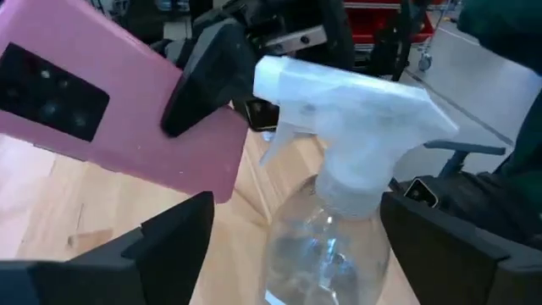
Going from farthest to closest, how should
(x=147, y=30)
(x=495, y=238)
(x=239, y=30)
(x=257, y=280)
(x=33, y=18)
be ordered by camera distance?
(x=147, y=30) → (x=257, y=280) → (x=239, y=30) → (x=33, y=18) → (x=495, y=238)

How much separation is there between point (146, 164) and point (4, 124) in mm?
65

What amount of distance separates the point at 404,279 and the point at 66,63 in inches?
14.97

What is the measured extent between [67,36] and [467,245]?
0.18m

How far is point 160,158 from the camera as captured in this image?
17.2 cm

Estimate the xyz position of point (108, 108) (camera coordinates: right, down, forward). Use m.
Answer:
(-0.089, -0.026, 0.148)

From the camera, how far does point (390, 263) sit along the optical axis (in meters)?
0.35

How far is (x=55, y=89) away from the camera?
5.09 inches

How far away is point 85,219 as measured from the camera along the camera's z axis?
0.35 m

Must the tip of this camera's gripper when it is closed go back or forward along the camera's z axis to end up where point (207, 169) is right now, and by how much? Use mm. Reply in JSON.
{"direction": "forward", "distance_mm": 87}

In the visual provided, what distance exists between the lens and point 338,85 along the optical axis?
127 mm

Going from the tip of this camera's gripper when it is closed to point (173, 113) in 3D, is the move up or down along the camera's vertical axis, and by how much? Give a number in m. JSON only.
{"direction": "up", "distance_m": 0.045}

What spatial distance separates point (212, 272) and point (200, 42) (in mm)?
250

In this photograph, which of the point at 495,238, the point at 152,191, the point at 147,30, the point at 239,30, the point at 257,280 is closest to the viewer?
the point at 495,238

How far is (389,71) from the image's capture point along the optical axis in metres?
0.79

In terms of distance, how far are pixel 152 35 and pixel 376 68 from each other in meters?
0.59

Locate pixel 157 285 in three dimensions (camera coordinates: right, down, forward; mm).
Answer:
(-28, 31, 65)

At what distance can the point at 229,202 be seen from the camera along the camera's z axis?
398mm

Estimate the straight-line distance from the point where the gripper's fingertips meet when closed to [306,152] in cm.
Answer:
40.0

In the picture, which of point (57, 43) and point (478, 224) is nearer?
point (57, 43)

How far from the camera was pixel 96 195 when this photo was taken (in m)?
0.38

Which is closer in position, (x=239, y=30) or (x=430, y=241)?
(x=430, y=241)

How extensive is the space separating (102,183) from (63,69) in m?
0.32

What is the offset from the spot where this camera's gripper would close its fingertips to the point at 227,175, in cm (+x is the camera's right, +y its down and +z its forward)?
(-4.5, -0.4, 10.0)

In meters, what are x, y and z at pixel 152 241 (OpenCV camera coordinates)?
(-0.029, 0.021, 0.065)

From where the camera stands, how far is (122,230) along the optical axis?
34.4 centimetres

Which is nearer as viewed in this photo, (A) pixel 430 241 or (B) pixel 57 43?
(A) pixel 430 241
